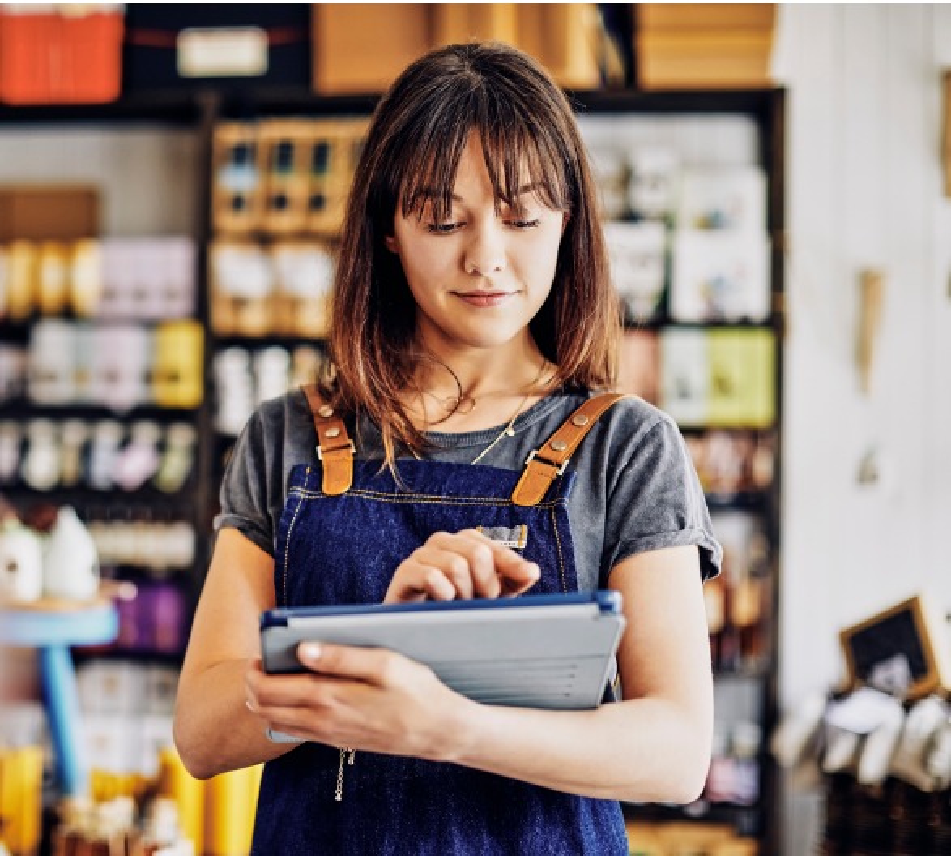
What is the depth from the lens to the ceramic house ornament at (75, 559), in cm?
322.5
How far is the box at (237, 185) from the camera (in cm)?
433.6
